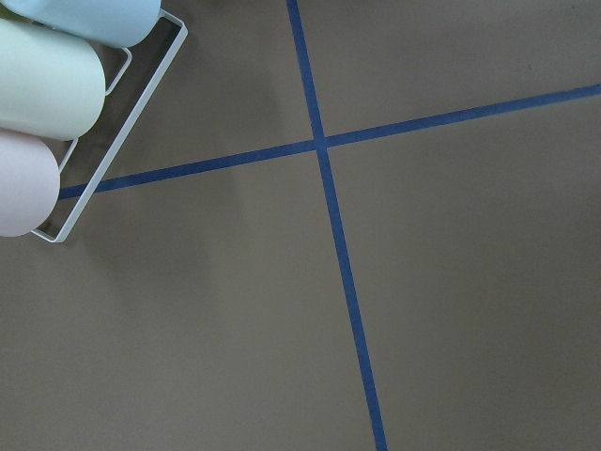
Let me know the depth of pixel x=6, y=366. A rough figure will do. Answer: About 39 centimetres
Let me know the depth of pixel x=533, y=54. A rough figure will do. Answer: About 40 centimetres
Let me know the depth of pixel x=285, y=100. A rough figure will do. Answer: About 40 centimetres
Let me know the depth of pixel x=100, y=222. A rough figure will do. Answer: About 39 centimetres
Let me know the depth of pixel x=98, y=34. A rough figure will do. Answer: About 30 centimetres
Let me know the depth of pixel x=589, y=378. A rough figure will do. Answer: About 40 centimetres
